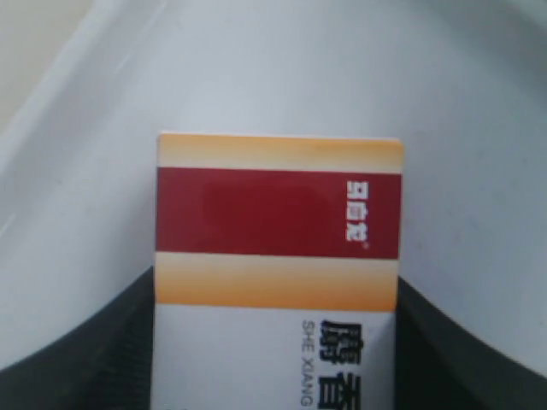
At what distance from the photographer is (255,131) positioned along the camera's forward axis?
13.1 centimetres

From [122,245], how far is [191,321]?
0.047m

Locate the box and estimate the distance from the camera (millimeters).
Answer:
[278, 221], 96 millimeters

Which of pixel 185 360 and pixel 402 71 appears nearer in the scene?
pixel 185 360

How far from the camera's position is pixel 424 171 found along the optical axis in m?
0.129

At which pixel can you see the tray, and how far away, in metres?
(298,69), 0.130 metres

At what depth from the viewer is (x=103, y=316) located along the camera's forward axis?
3.43 inches

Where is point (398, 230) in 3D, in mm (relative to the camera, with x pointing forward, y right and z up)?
(96, 29, -10)

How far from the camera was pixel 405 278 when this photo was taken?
0.129 meters

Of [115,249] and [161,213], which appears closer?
[161,213]

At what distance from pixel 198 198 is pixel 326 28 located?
69 millimetres

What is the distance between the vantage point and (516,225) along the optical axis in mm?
129

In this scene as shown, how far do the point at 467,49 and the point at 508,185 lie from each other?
0.043 metres

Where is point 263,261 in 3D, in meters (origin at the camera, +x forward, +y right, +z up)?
(0.096, -0.002, -0.017)

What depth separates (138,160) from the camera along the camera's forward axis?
0.132 m

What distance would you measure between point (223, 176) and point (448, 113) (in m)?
0.075

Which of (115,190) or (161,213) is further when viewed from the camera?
(115,190)

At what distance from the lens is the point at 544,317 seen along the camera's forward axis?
0.421 ft

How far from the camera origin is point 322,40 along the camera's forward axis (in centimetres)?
13.0
